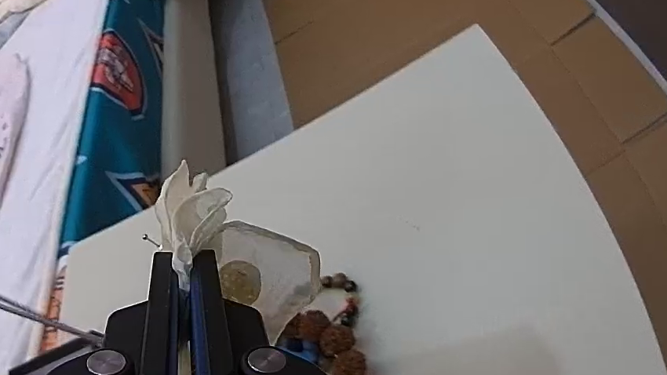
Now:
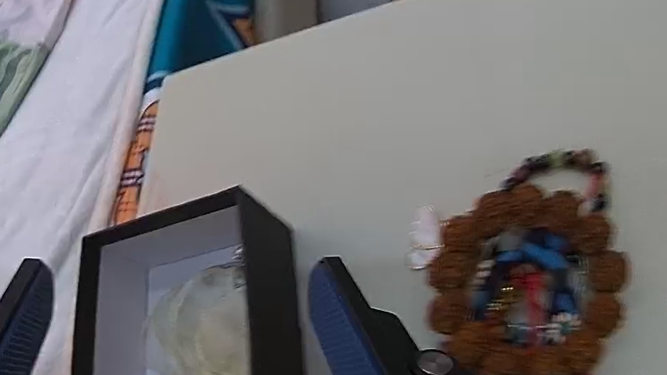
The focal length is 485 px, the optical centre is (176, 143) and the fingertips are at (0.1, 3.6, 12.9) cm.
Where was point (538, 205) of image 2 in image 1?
[295, 322]
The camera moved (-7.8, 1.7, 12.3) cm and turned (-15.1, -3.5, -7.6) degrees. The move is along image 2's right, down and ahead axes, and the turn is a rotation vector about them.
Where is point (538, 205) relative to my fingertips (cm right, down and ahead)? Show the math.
In image 1: (295, 322)
Lens distortion: too large to triangulate
Depth ≈ 15.7 cm
Right of the camera ≈ 14.9 cm
Down from the camera ≈ 2.6 cm
From the fingertips = (right, down, depth) - fingertips = (14.9, 2.6, 15.7) - (0.1, 3.6, 12.9) = (14.8, -1.0, 2.8) cm
Between the fingers? no
